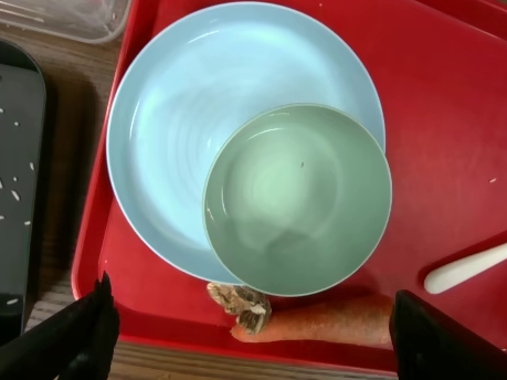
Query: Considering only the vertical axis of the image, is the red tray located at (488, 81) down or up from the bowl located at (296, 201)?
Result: Up
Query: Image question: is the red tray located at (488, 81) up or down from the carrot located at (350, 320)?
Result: Up
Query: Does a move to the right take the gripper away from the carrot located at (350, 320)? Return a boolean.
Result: False
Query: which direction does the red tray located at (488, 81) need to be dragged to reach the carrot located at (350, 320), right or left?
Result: Left
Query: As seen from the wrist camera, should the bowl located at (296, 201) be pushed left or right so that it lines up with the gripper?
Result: Left
